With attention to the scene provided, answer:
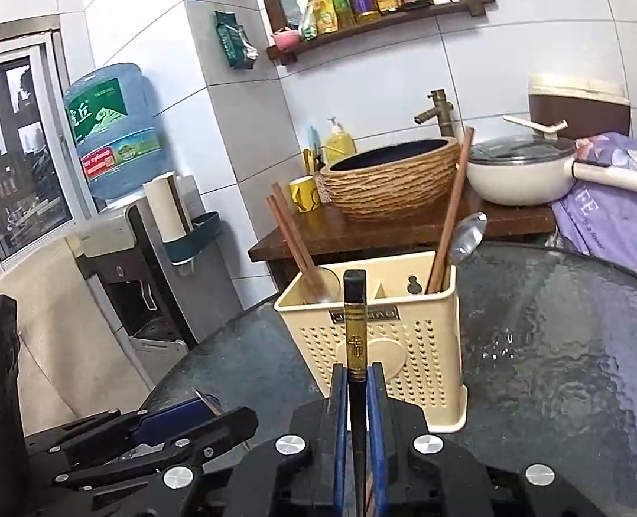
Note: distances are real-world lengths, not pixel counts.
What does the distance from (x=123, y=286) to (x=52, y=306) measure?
0.251 m

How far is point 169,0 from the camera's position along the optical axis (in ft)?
2.663

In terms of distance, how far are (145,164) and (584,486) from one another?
1127 millimetres

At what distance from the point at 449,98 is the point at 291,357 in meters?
0.960

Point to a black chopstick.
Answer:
[355, 324]

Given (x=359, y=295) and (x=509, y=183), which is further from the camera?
(x=509, y=183)

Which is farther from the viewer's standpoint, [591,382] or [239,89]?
[239,89]

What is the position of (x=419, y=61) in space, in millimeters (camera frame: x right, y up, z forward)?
(307, 640, 1014)

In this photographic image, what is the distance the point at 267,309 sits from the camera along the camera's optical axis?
0.649 metres

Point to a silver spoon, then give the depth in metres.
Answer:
(467, 235), 0.261 metres

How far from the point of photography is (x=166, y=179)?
0.846 m

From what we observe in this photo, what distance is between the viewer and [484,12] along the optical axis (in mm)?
836

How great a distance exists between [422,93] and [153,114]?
860 millimetres

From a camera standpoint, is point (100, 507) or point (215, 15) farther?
point (215, 15)

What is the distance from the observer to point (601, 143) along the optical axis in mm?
617

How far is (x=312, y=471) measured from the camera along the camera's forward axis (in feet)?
0.234

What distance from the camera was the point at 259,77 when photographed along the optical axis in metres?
1.119

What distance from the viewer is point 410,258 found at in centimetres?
30.4

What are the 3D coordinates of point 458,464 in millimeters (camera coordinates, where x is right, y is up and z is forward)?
(30, -45, 66)
